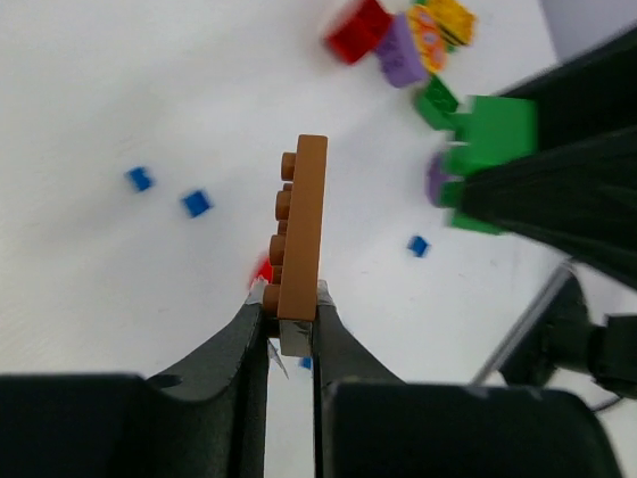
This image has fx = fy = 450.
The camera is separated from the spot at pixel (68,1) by 278 mm.
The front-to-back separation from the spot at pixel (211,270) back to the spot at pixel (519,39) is 224 mm.
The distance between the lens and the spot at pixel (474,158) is 129 mm.
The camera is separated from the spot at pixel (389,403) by 33 mm.
